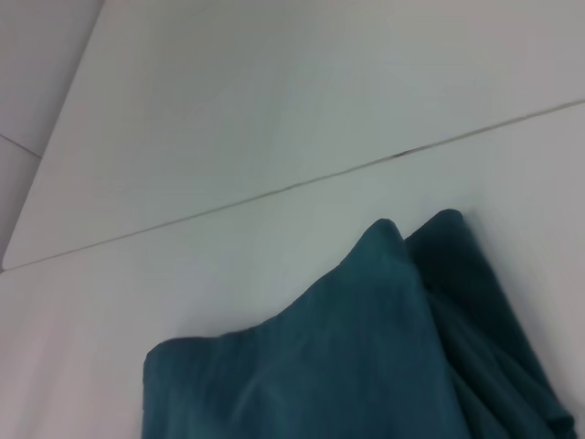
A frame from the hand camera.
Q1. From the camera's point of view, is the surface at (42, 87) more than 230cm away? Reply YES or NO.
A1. NO

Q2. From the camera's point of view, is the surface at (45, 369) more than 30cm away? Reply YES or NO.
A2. YES

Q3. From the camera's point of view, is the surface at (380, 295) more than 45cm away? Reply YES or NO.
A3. NO

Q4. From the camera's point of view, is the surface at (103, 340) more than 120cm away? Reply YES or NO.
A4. NO

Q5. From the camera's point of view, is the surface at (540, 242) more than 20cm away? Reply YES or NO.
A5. YES

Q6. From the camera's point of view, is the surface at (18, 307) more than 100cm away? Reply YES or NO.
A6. NO

